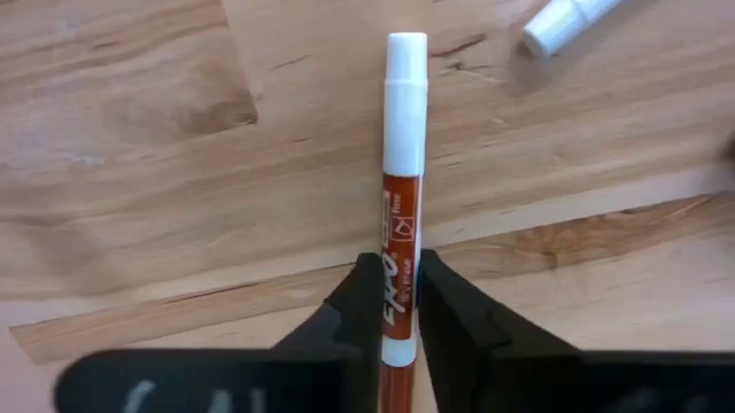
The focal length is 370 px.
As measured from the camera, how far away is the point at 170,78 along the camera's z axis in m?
0.072

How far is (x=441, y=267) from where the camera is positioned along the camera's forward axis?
0.091 m

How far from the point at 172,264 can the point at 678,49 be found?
116 mm

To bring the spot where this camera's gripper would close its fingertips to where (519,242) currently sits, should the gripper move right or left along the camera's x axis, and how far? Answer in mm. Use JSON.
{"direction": "right", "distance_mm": 24}

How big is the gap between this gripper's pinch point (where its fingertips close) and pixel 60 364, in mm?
106

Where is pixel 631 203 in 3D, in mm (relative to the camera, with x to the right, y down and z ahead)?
(57, -1, 80)

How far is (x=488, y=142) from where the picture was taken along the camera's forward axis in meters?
0.076

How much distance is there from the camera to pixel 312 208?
83 mm

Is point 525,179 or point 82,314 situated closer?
point 525,179

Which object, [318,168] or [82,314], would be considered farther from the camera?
[82,314]

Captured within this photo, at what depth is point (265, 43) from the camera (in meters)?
0.069

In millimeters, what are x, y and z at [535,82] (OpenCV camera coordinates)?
(31, -24, 70)

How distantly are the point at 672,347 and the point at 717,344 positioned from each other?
11 millimetres

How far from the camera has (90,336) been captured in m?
0.104

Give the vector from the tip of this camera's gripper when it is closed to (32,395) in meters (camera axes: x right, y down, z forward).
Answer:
(-0.116, 0.039, 0.007)

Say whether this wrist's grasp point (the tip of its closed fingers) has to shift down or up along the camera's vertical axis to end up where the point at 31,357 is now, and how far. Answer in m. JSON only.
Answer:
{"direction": "down", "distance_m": 0.024}

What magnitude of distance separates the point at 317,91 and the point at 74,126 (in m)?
0.052

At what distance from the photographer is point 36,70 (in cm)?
7.2

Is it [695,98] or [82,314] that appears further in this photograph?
[82,314]

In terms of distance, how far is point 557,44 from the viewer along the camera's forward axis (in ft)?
0.219

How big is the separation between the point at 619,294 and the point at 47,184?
5.41 inches

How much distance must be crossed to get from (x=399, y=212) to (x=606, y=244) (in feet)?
0.160

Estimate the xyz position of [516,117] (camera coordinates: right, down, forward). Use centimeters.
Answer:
(2.9, -1.8, 7.3)

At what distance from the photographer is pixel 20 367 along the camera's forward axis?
111 millimetres

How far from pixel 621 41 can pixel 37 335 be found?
16.0cm
